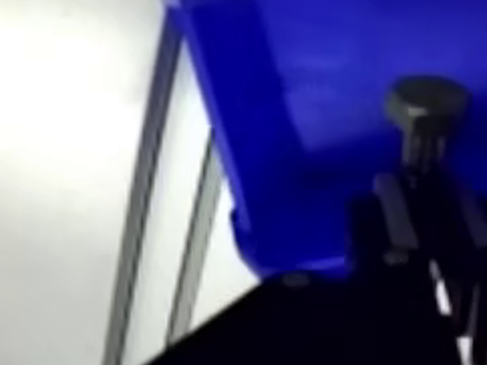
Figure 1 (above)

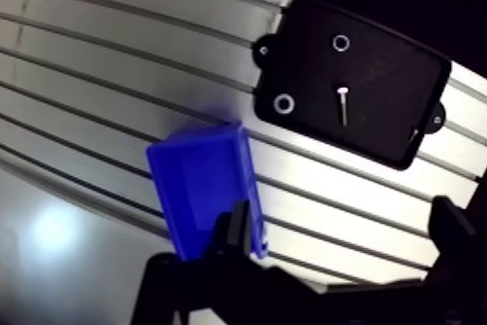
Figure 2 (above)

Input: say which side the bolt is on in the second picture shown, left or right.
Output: right
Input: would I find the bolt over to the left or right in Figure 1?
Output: right
